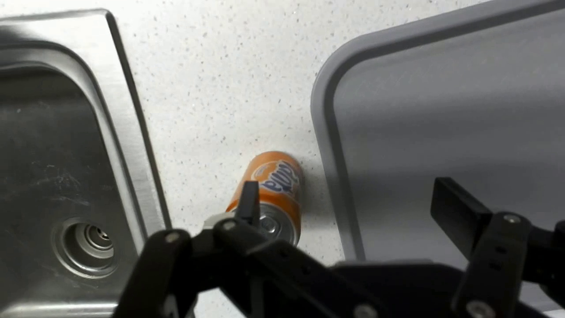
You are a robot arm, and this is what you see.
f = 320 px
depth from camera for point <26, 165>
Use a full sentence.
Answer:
The range from the camera to point <26, 165> is 486 mm.
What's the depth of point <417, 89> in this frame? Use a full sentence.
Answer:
From the viewpoint of this photo, point <417, 89> is 280 mm away.
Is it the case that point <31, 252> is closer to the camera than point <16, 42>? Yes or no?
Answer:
No.
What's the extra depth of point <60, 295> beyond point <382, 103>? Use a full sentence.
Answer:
Seen from the camera, point <60, 295> lies further off than point <382, 103> by about 280 mm.
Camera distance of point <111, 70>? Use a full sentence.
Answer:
The estimated depth of point <111, 70> from the camera is 294 mm.
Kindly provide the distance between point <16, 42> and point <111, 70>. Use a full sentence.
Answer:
Point <16, 42> and point <111, 70> sit about 90 mm from each other.
